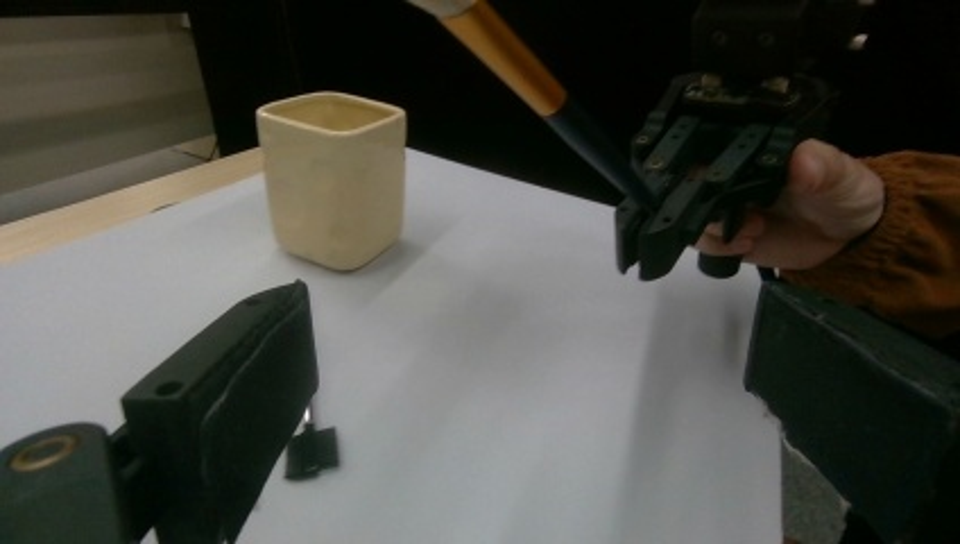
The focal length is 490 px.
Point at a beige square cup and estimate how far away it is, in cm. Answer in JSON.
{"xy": [331, 134], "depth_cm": 30.9}
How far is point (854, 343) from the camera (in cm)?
6.7
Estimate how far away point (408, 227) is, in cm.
44.6
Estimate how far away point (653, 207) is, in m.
0.181
